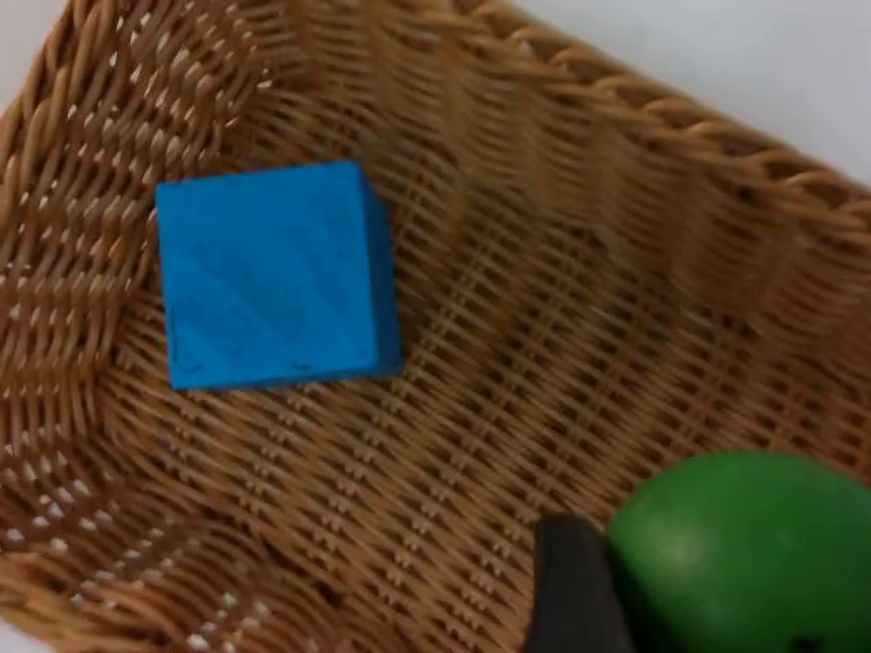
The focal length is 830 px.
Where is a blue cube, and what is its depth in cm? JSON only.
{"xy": [276, 259], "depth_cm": 18.9}
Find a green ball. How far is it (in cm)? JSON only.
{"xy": [739, 551], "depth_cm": 9.6}
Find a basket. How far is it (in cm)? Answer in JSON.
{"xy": [633, 282], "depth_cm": 23.8}
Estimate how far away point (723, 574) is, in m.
0.096
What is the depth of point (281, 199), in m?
0.190
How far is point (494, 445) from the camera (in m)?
0.238
